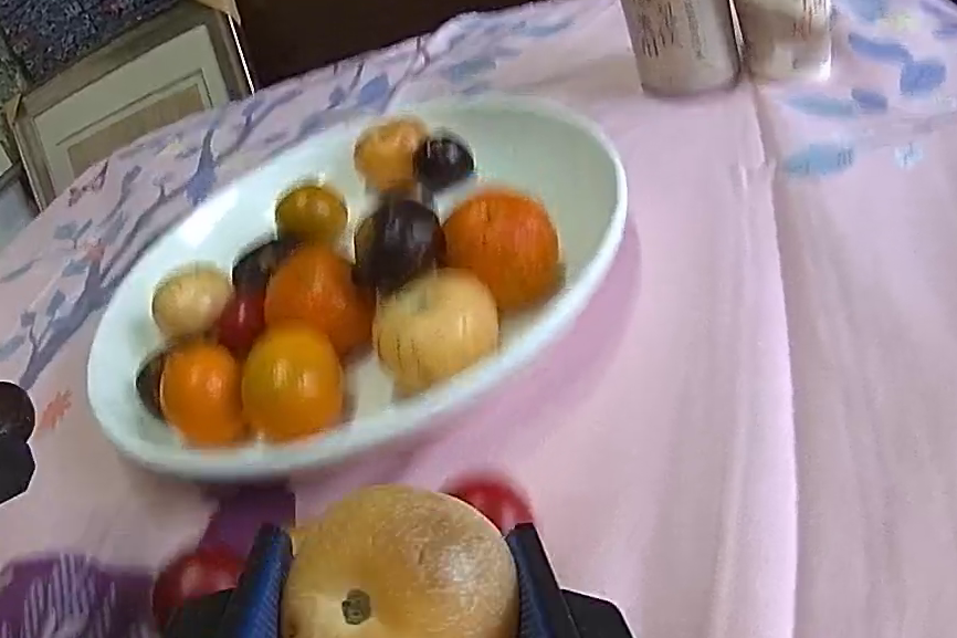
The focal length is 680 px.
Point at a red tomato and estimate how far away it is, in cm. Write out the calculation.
Pixel: (515, 506)
Edges: (461, 478), (525, 522)
Span in pixels = sqrt((525 - 461)^2 + (522 - 478)^2) = 78 px
Physical span ≈ 2.2 cm
Depth = focal length * physical span / span in pixels = 680 * 2.2 / 78 = 19.2 cm
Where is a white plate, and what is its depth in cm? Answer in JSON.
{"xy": [534, 147], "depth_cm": 32.3}
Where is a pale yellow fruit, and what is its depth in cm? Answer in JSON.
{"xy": [398, 617], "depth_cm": 9.7}
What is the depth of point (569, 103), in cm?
39.0
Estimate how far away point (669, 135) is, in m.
0.325
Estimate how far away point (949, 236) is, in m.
0.192
